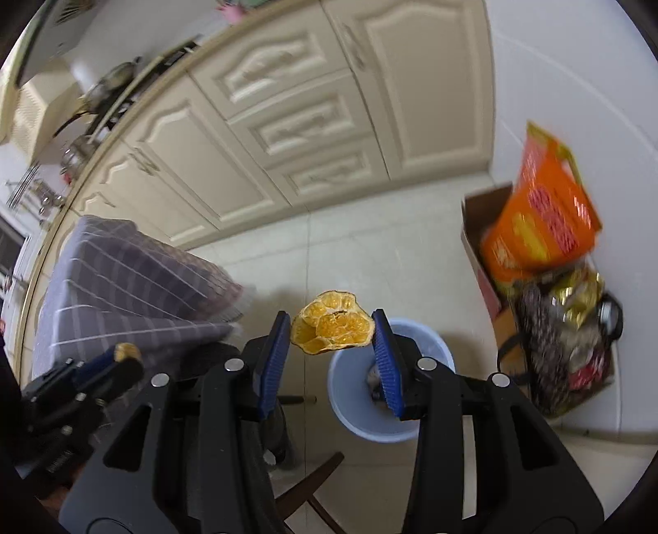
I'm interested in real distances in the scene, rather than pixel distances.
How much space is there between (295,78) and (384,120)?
0.29 m

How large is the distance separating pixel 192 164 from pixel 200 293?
635 mm

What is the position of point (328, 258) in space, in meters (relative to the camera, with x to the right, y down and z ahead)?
(-0.008, 0.019, 0.933)

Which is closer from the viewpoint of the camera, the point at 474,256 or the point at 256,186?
the point at 474,256

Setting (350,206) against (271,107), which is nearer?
(271,107)

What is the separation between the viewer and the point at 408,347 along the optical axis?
9.3cm

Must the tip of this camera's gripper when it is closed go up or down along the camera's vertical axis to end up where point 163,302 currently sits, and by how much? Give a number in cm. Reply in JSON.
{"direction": "down", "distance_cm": 4.3}

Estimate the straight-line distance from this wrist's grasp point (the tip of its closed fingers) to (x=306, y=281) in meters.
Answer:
0.80

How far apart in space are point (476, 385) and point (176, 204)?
3.907ft

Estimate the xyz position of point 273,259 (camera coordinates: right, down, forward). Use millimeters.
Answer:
(-238, 24, 1031)

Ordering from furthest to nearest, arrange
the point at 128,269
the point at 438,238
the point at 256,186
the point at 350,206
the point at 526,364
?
the point at 350,206 > the point at 256,186 > the point at 438,238 > the point at 526,364 > the point at 128,269

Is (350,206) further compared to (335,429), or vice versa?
(350,206)

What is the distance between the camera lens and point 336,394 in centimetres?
45.1

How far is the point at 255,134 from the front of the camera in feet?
2.33

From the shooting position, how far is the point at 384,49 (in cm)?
47.8

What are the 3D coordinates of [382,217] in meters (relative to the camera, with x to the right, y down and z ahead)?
(0.192, -0.136, 0.934)

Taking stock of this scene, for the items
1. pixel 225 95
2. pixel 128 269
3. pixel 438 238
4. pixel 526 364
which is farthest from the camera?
pixel 438 238

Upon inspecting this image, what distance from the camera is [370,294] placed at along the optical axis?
808 mm

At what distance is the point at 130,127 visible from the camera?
595 millimetres

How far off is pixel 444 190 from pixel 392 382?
0.95 m

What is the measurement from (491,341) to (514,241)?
0.30 metres

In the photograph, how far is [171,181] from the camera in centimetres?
84.4

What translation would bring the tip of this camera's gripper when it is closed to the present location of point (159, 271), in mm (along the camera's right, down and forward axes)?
(-268, -9, 201)

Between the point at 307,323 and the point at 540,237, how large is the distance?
562 mm

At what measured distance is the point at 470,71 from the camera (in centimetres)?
49.4

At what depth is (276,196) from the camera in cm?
96.7

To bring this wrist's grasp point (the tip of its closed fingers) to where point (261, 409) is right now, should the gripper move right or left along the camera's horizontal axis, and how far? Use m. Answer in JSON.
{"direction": "left", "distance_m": 0.022}
